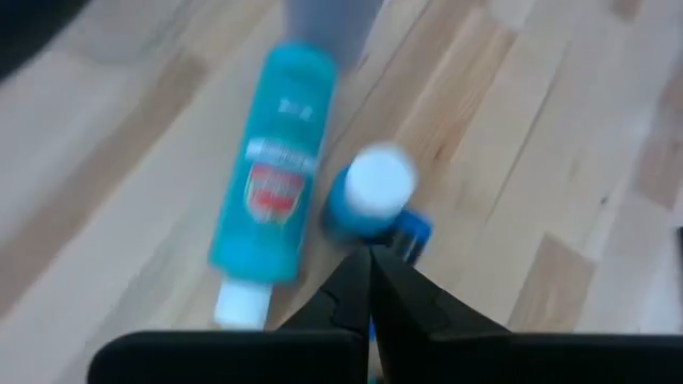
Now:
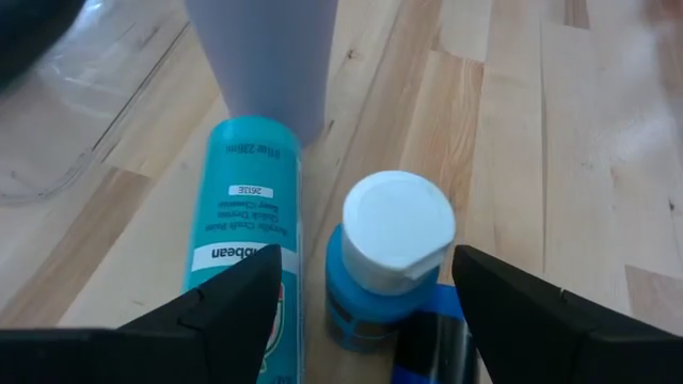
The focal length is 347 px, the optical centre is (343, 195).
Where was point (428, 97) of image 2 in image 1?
[455, 54]
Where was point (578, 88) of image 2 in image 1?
[588, 81]
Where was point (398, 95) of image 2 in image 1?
[431, 45]
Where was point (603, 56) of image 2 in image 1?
[627, 55]
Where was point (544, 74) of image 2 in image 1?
[565, 59]
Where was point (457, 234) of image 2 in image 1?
[435, 177]
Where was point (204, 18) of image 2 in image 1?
out of view
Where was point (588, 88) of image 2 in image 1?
[596, 84]
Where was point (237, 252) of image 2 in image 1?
[278, 153]
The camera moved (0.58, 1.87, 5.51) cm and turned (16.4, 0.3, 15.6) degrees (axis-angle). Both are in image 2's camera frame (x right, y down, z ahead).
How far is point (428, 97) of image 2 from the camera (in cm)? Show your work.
In image 1: (455, 54)
Lens distortion: small
Corrected for the turn = (455, 54) rotated by (-16.4, -0.3, -15.6) degrees = (418, 137)
Shift in y = 137 - 97 = 40 px
Pixels from centre = 137 - 195 = -58 px
Depth = (focal length × move down - pixels from centre × move ahead) / shift = (347 × 1.87 - (-58) × 5.51) / 40 = (648.89 - (-319.58)) / 40 = 968.47 / 40 = 24.2 cm
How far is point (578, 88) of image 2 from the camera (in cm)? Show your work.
In image 1: (588, 81)
Lens distortion: small
Corrected for the turn = (588, 81) rotated by (-16.4, -0.3, -15.6) degrees = (544, 127)
Shift in y = 127 - 88 = 39 px
Pixels from centre = 127 - 195 = -68 px
Depth = (focal length × move down - pixels from centre × move ahead) / shift = (347 × 1.87 - (-68) × 5.51) / 39 = (648.89 - (-374.68)) / 39 = 1023.57 / 39 = 26.2 cm
